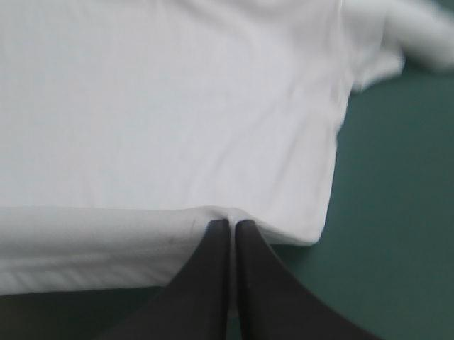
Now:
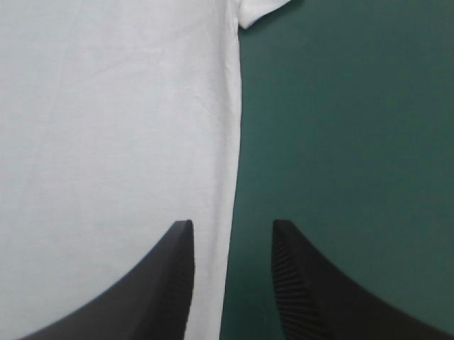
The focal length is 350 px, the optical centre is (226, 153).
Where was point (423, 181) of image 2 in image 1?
[447, 204]
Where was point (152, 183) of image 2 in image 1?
[229, 172]
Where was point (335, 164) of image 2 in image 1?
[376, 181]
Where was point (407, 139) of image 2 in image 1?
[437, 170]
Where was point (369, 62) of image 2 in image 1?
[412, 106]
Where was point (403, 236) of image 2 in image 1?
[425, 244]
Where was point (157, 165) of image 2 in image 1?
[235, 159]
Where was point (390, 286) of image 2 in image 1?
[410, 281]
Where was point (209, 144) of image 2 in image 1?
[277, 149]
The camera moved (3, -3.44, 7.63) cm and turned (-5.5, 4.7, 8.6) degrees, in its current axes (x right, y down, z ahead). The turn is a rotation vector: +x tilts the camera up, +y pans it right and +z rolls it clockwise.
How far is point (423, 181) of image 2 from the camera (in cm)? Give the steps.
Match in image 1: (447, 204)
Lens distortion: small
Without the rotation = (447, 204) rotated by (5.5, -4.7, -8.6) degrees = (410, 139)
Shift in y = 139 − 181 = -42 px
Pixels from centre = 139 − 153 = -14 px
Depth = (focal length × move down − pixels from centre × move ahead) / shift = (350 × (-3.44) − (-14) × 7.63) / (-42) = (-1204 − (-106.82)) / (-42) = -1097.18 / (-42) = 26.1 cm
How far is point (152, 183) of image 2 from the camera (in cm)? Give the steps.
Match in image 1: (229, 172)
Lens distortion: small
Without the rotation = (229, 172) rotated by (5.5, -4.7, -8.6) degrees = (201, 140)
Shift in x = 201 − 152 = 49 px
Pixels from centre = 201 − 226 = -25 px
Depth = (focal length × move right − pixels from centre × move ahead) / shift = (350 × 3 − (-25) × 7.63) / 49 = (1050 − (-190.75)) / 49 = 1240.75 / 49 = 25.3 cm
